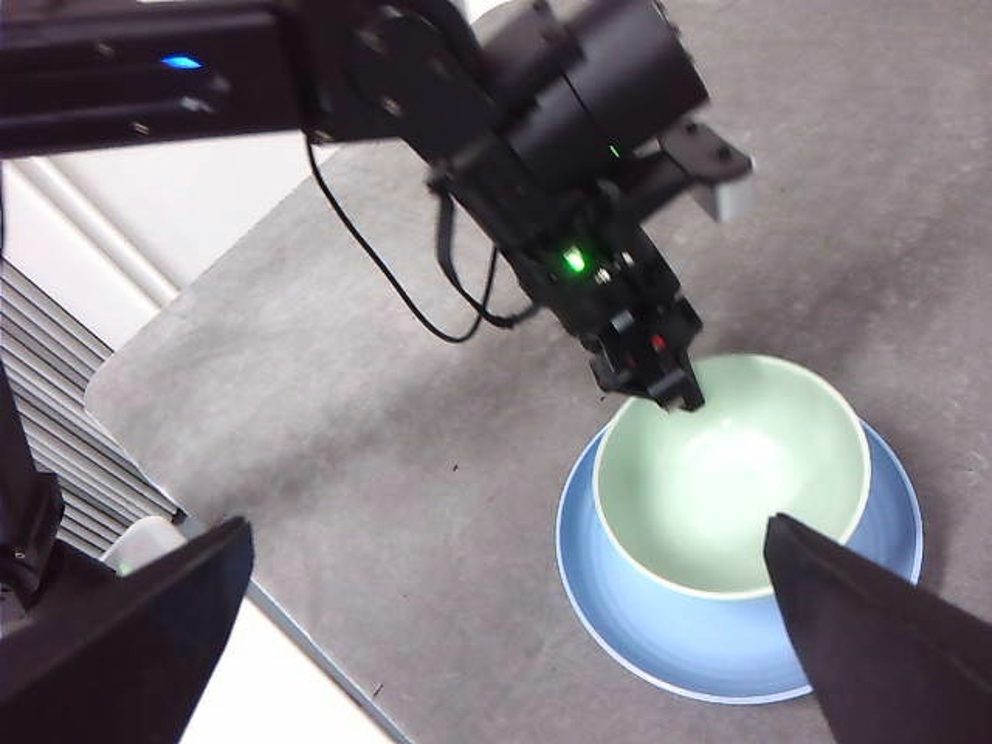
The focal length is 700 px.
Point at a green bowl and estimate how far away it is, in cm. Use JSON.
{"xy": [690, 487], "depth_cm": 41.9}
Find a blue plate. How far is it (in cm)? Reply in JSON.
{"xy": [704, 650], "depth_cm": 38.2}
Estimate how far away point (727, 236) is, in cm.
56.7
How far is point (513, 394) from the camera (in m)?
0.54
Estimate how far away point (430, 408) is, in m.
0.57
